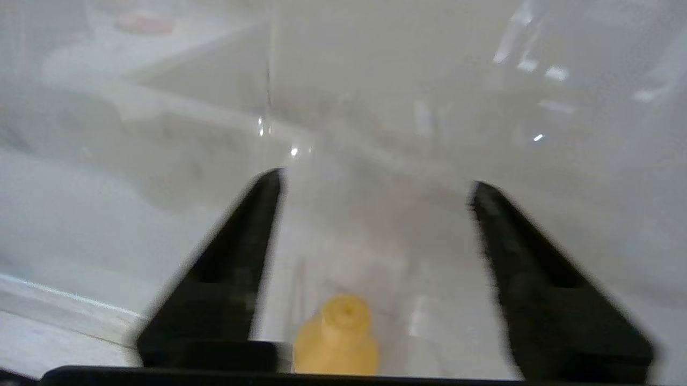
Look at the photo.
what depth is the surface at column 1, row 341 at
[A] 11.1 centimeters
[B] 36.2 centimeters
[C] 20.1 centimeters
B
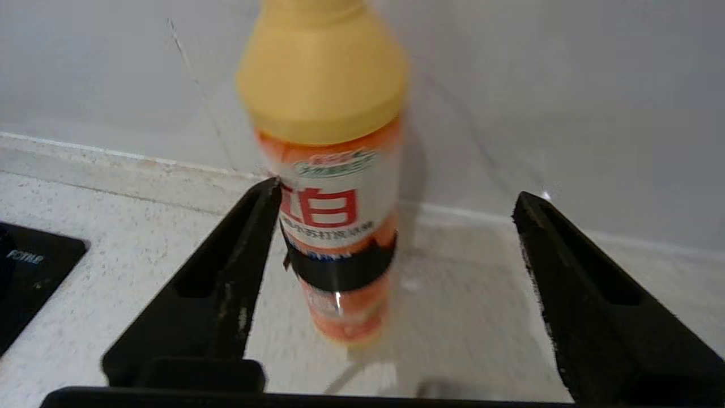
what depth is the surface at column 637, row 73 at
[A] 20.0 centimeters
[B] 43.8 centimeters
A
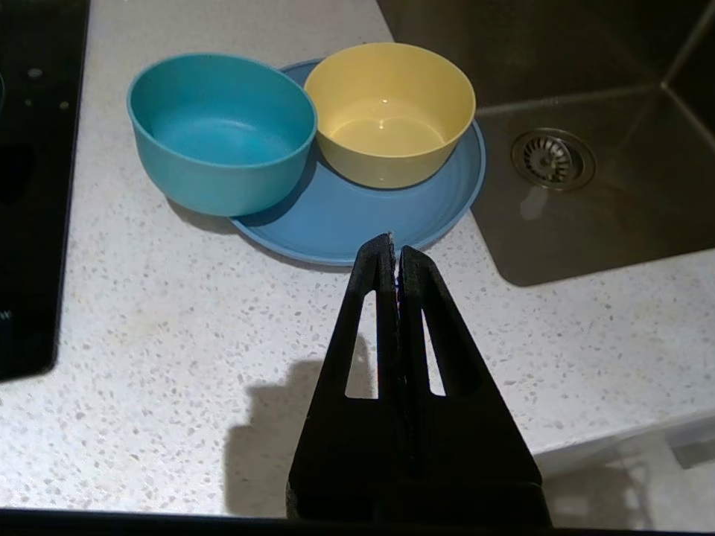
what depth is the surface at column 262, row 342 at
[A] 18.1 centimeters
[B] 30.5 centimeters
B
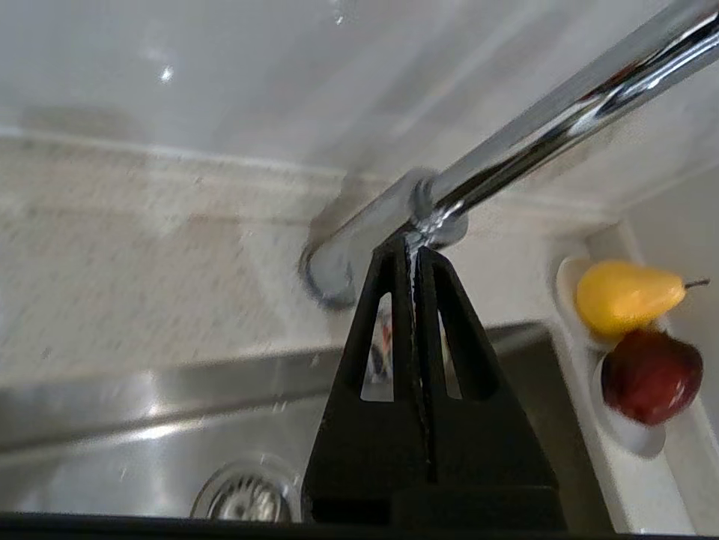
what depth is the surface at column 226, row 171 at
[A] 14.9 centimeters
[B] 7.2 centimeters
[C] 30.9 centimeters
C
